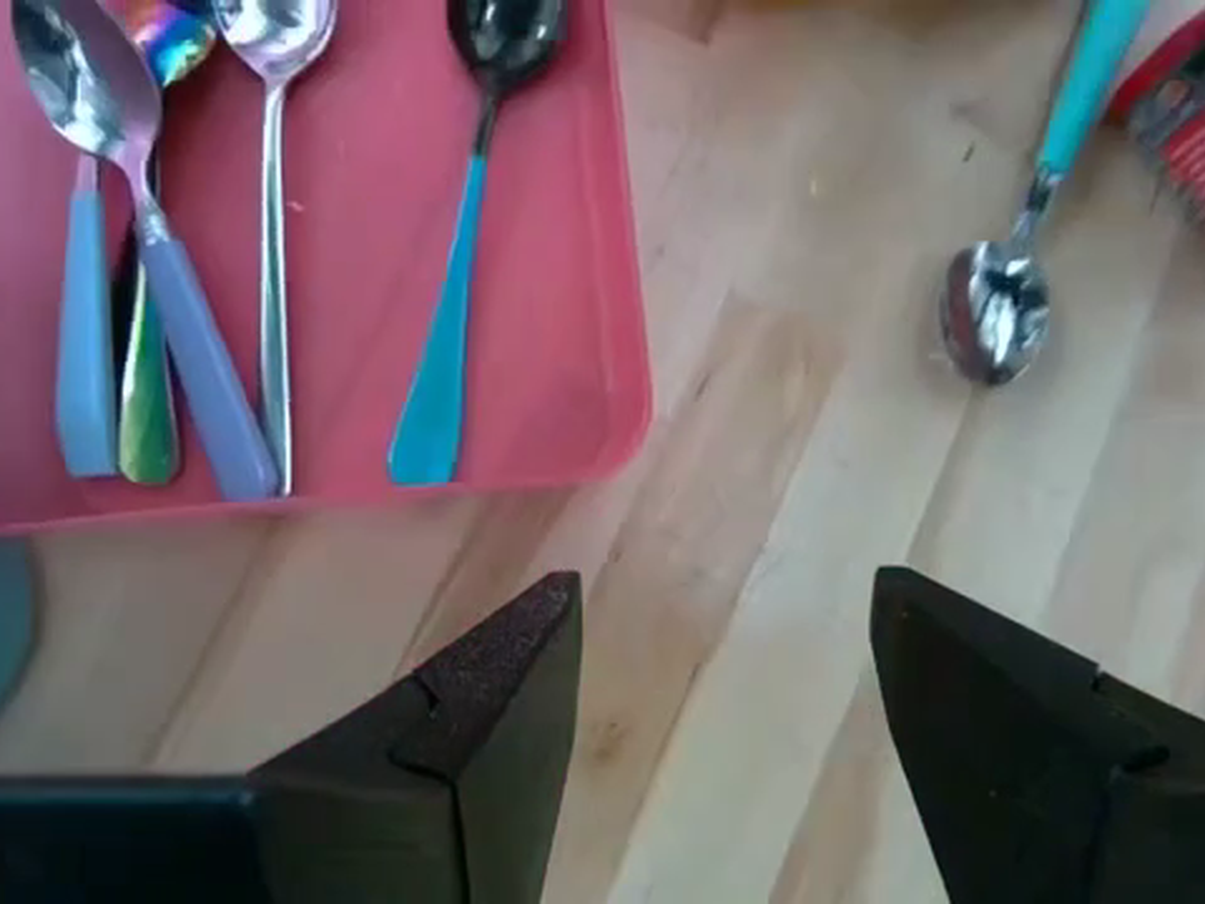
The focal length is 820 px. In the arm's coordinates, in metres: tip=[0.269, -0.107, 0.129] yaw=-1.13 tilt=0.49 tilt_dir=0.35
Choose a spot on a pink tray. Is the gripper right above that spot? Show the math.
Pink tray: at (573, 377)
Spot straight below the gripper: (667, 586)
Gap right in the image: about -0.029 m
Gap up in the image: about 0.067 m
Image right, in the arm's axes = (cos(yaw), sin(yaw)) = (cos(-1.13), sin(-1.13)) = (0.427, -0.904)
Image up, in the arm's axes = (-sin(yaw), cos(yaw)) = (0.904, 0.427)
Move = gap right * image right + gap up * image up = -0.029 * (0.427, -0.904) + 0.067 * (0.904, 0.427) = (0.048, 0.055) m
Goal = tip + move = (0.269, -0.107) + (0.048, 0.055) = (0.317, -0.052) m
Length of the move = sqrt(0.048^2 + 0.055^2) = 0.073 m
Lined up (within 0.02 m)? 0.073 >= 0.02, so no
